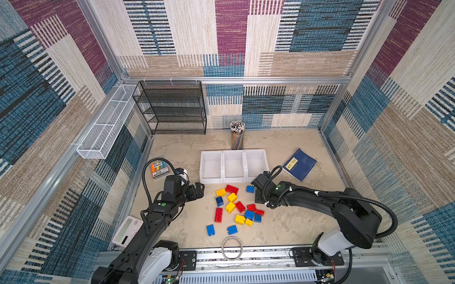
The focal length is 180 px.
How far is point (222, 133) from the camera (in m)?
1.223
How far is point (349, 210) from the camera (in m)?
0.449
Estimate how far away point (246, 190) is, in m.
0.940
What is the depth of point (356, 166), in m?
0.952
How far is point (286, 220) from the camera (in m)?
0.854
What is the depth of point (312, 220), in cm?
85.1
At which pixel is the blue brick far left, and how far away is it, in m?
(210, 229), 0.818 m
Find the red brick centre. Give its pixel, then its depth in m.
(239, 206), 0.884 m
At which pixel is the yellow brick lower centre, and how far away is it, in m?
(231, 206), 0.871 m
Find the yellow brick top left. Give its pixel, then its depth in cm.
(221, 193), 93.2 cm
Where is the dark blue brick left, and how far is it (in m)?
(219, 200), 0.875 m
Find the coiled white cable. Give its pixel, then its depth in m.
(227, 237), 0.790 m
